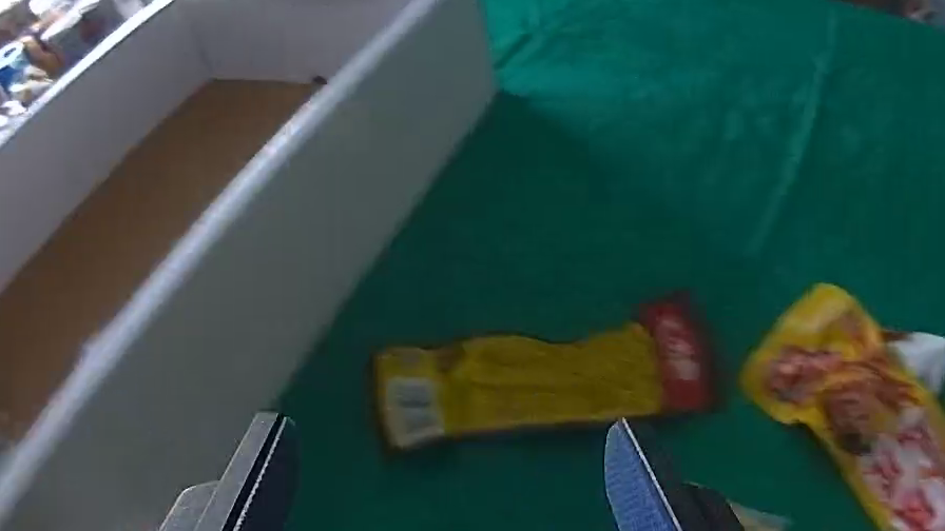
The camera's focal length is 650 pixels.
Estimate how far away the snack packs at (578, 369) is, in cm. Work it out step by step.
True size ≈ 15.4 cm
Edge pixels: (373, 397), (708, 352)
Size in pixels = √((708 - 373)² + (397 - 352)²) = 338 px
Depth = focal length · true size / size in pixels = 650 · 15.4 / 338 = 29.6 cm
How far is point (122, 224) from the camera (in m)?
0.474
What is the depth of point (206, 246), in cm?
26.3
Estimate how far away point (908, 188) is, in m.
0.317
